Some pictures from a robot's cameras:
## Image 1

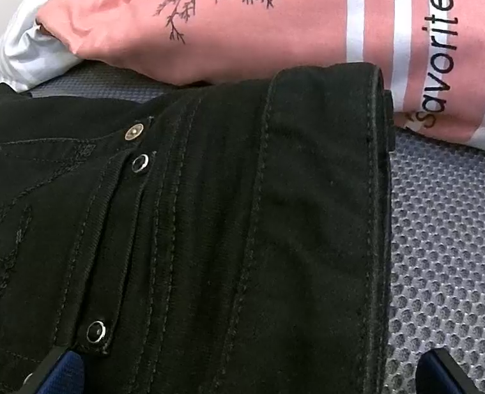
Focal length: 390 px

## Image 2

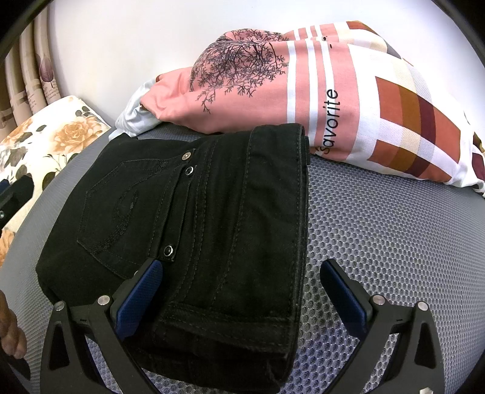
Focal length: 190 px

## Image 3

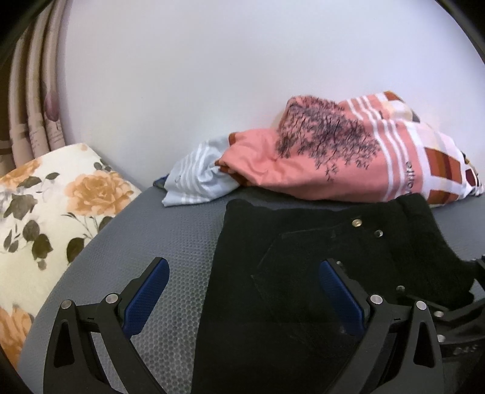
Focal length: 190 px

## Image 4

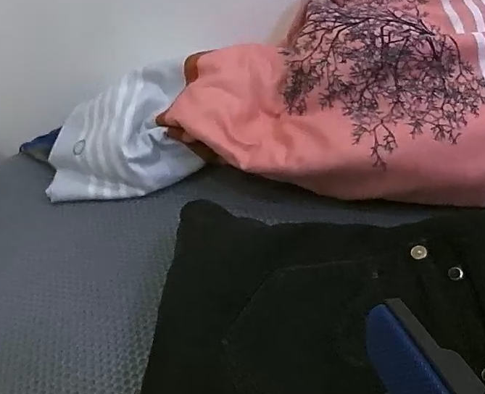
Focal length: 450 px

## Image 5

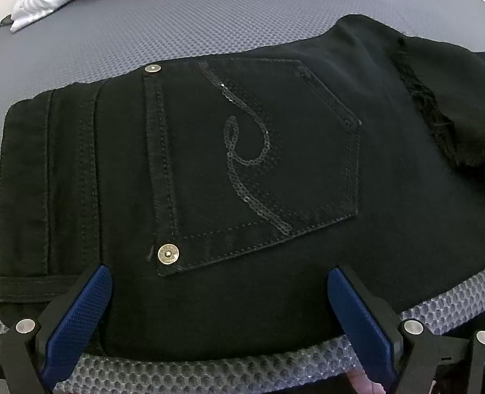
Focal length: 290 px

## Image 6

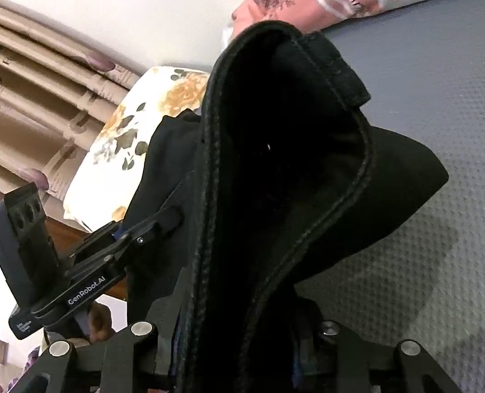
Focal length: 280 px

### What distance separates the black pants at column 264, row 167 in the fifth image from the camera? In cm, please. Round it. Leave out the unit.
14

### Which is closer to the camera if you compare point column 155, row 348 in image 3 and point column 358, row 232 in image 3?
point column 155, row 348 in image 3

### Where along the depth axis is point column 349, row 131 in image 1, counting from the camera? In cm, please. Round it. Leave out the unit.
11

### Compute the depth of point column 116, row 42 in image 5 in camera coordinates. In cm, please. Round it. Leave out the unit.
26

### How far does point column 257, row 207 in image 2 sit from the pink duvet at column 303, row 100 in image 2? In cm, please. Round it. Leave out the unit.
13

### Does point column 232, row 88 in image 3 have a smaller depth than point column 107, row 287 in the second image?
No

